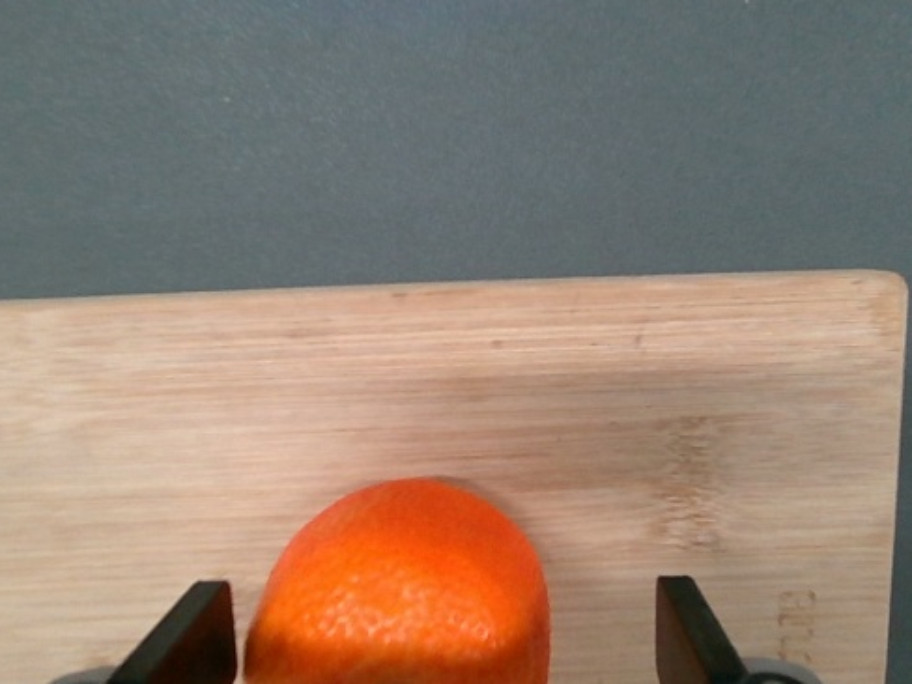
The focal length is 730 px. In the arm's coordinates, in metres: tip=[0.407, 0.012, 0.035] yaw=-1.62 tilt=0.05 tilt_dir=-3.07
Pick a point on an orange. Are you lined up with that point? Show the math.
Orange: pixel (400, 634)
Going straight down, the gripper lands at: (448, 625)
Offset right in the picture ≈ -0.008 m
Offset up in the picture ≈ 0.012 m
Picture right, in the arm's axes = (cos(yaw), sin(yaw)) = (cos(-1.62), sin(-1.62)) = (-0.049, -0.999)
Picture up, in the arm's axes = (-sin(yaw), cos(yaw)) = (0.999, -0.049)
Move = offset right · picture right + offset up · picture up = -0.008 · (-0.049, -0.999) + 0.012 · (0.999, -0.049) = (0.012, 0.007) m
Goal = tip + move = (0.407, 0.012) + (0.012, 0.007) = (0.419, 0.019) m
Distance to move = √(0.012² + 0.007²) = 0.014 m
Lined up (within 0.02 m)? 0.014 < 0.02, so yes
